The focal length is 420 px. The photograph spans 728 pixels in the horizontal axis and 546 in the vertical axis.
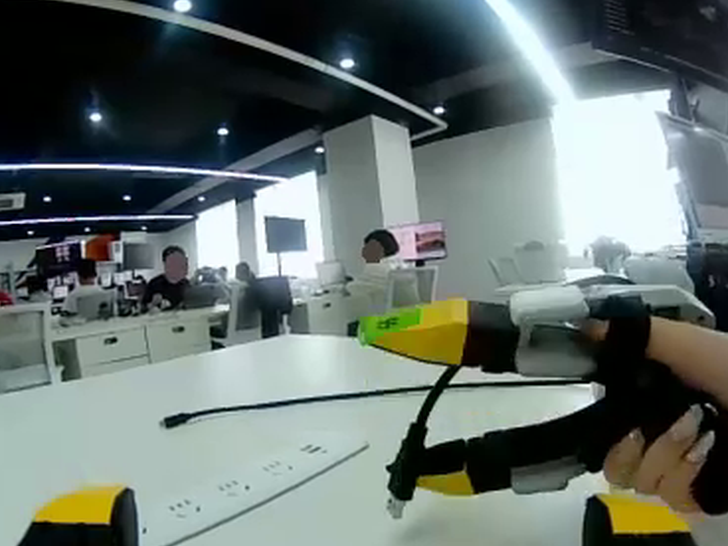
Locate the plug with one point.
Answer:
(404,459)

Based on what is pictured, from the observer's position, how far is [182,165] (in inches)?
211.14

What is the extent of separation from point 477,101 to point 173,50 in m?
3.375

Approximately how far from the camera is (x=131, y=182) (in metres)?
5.336

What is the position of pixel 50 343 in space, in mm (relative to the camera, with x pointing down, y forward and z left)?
(309, 1534, 1472)

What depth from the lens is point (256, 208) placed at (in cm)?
665.2

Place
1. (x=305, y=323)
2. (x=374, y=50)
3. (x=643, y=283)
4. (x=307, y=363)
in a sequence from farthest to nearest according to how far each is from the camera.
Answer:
(x=374, y=50) → (x=305, y=323) → (x=307, y=363) → (x=643, y=283)

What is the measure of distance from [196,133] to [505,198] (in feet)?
13.005

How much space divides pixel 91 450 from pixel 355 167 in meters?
4.456

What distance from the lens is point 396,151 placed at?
4.672 m

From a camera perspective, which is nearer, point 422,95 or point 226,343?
point 226,343

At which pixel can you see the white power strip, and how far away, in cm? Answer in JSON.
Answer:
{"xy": [252, 483], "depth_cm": 27.6}

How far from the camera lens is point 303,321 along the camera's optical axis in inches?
116.90

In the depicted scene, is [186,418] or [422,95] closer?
[186,418]

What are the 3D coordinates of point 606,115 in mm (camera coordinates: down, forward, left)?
(-1865, 4033, -2826)

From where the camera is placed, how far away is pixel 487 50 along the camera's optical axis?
3.403 meters

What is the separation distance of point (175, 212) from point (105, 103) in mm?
2848

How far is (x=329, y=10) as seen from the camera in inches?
106.95

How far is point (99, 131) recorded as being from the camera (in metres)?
3.768
